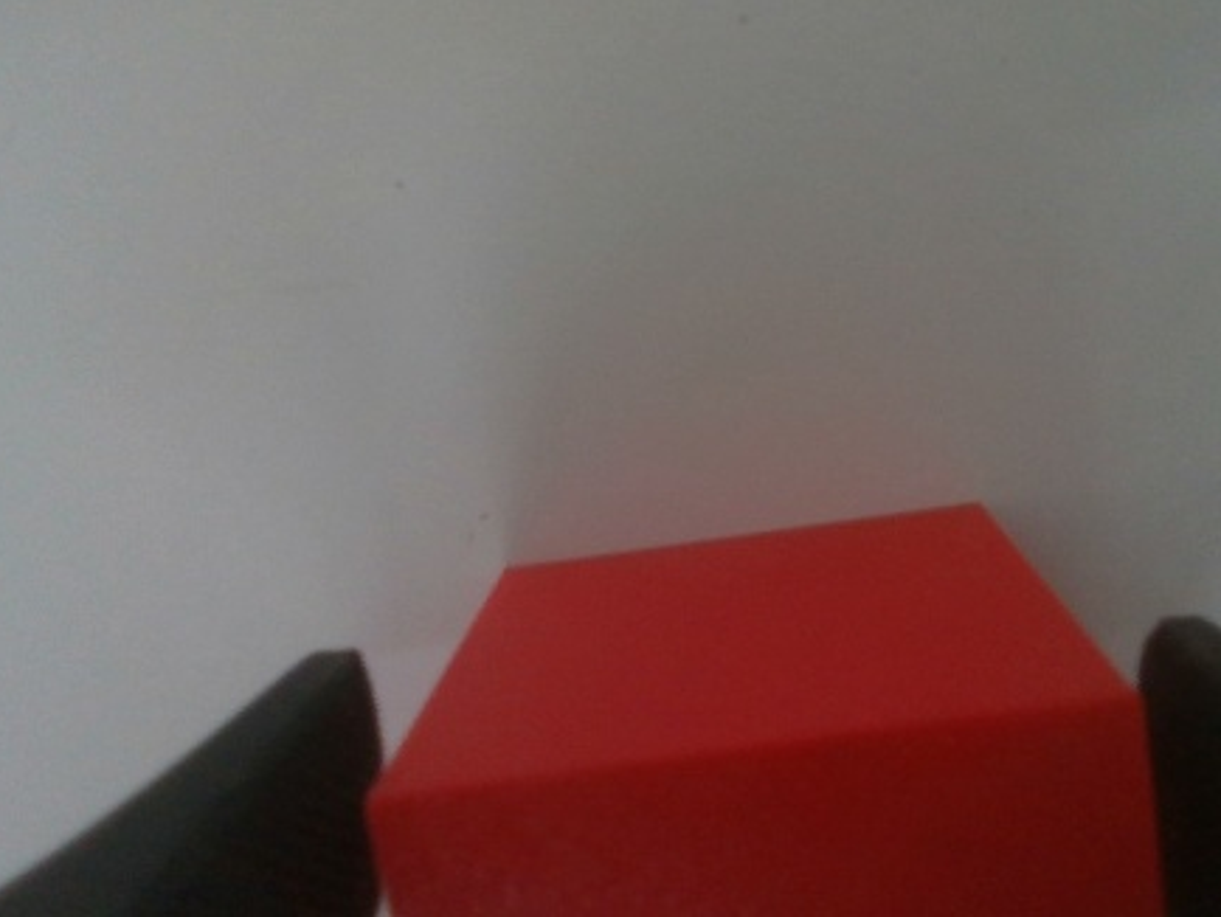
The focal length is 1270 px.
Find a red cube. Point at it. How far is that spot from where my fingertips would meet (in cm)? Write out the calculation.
Where the fingertips would meet: at (780, 723), depth ~ 11.9 cm
Red cube: at (797, 721), depth ~ 9.6 cm
Forward = object depth - fingertip depth = 9.6 - 11.9 = -2.3 cm
Right of the fingertips ~ 0.1 cm
Down from the fingertips ~ -0.6 cm
Straight-line distance = sqrt(forward**2 + right**2 + down**2) = sqrt((-2.3)**2 + 0.1**2 + (-0.6)**2) = 2.4 cm
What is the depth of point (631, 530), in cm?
13.4
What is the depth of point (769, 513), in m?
0.133
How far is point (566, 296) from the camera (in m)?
0.131
